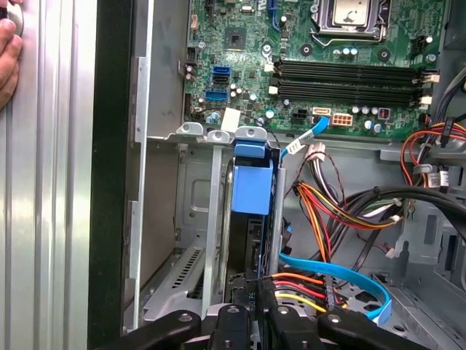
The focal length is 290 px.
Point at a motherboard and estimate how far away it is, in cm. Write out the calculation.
Position in the image: (288, 63)
Opposite edges: (185, 70), (437, 70)
Apparent span = 437 - 185 = 252 px
True span ≈ 24.3 cm
Depth = focal length * true span / apparent span = 290 * 24.3 / 252 = 28.0 cm
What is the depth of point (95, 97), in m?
0.150
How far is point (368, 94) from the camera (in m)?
0.282
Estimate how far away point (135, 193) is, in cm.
16.1
